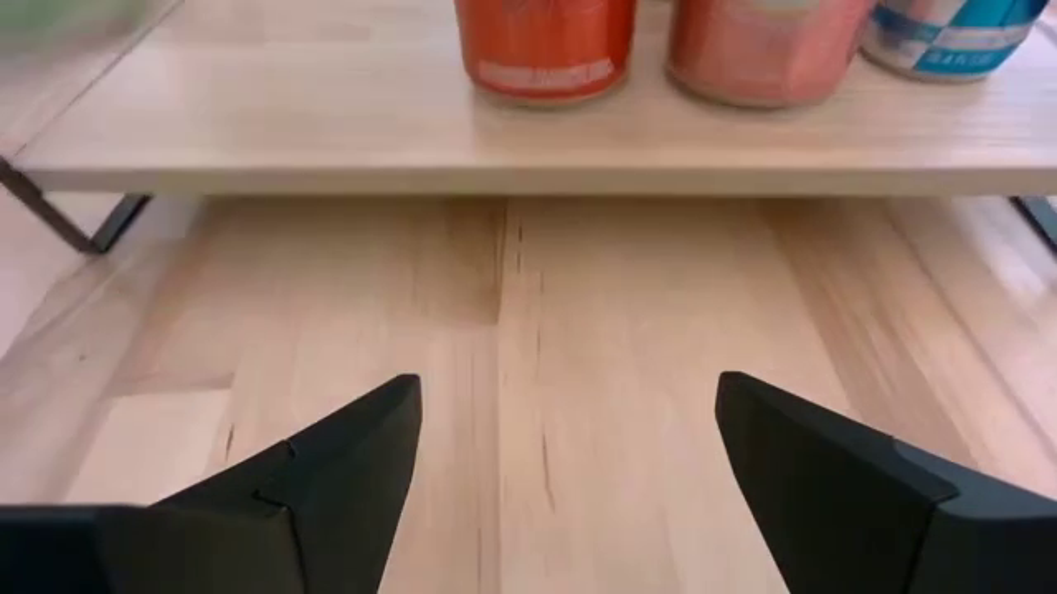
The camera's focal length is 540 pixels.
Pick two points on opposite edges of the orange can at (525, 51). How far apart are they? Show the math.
Actual span ~ 5.8 cm
Edge pixels: (463, 51), (628, 51)
Span in pixels = 628 - 463 = 165 px
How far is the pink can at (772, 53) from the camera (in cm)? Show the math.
Actual span ~ 6.0 cm
Edge pixels: (669, 53), (854, 53)
Span in pixels = 854 - 669 = 185 px
Depth = focal length * actual span / span in pixels = 540 * 6.0 / 185 = 17.5 cm
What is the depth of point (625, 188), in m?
0.183
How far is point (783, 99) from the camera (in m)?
0.182
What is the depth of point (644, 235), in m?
0.215
